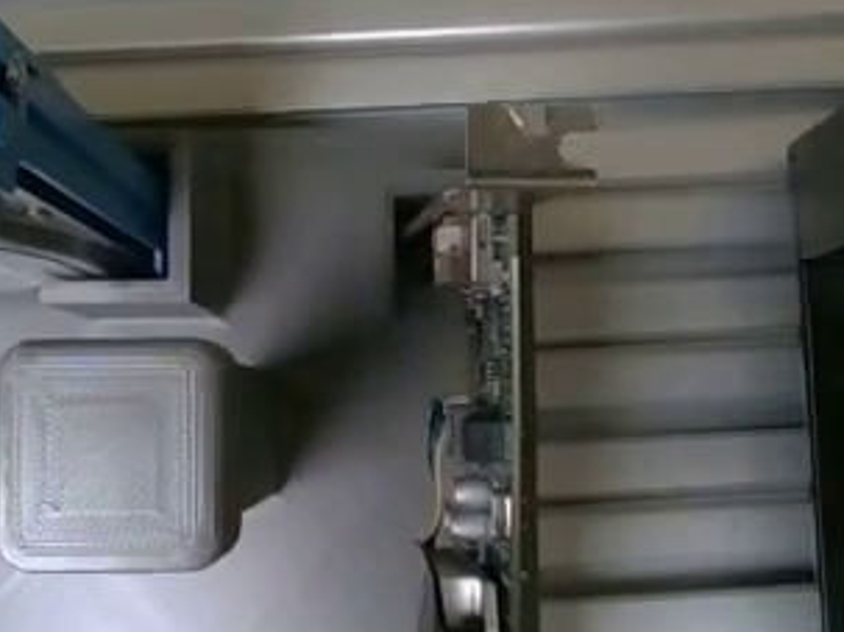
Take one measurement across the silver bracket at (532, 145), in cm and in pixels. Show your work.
True size ≈ 1.2 cm
Edge pixels: (532, 104), (532, 190)
Size in pixels = 190 − 104 = 86 px
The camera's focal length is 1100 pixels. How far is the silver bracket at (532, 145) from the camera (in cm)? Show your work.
Distance from the camera = focal length × true size / size in pixels = 1100 × 1.2 / 86 = 15.3 cm
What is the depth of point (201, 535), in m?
0.133
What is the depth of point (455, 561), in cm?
20.3
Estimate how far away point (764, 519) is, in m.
0.279
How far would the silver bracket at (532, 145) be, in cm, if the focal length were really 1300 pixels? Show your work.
Distance from the camera = focal length × true size / size in pixels = 1300 × 1.2 / 86 = 18.1 cm
